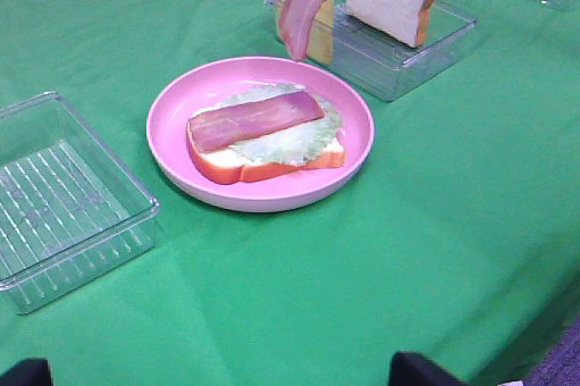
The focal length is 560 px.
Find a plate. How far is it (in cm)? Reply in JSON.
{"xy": [201, 87], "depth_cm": 57.9}
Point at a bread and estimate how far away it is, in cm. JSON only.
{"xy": [403, 19], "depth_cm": 63.9}
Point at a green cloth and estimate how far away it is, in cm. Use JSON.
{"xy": [218, 366], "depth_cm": 39.6}
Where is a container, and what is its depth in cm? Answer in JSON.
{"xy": [50, 209], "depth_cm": 49.6}
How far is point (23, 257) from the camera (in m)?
0.462
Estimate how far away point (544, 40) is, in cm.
66.0
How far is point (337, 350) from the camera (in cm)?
40.2
